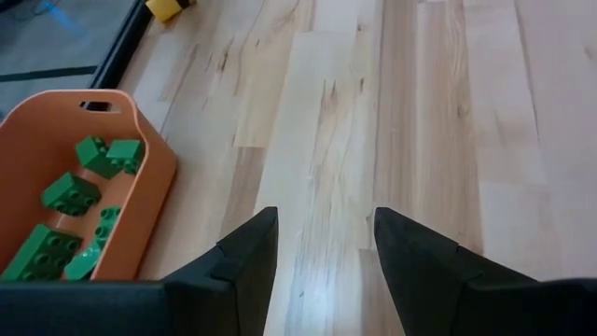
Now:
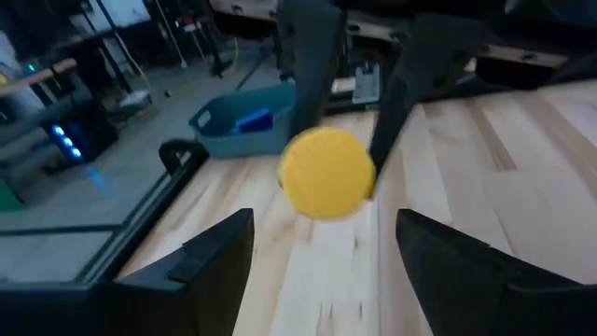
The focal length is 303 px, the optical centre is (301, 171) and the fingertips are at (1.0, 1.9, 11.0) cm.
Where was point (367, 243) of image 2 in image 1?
[370, 26]
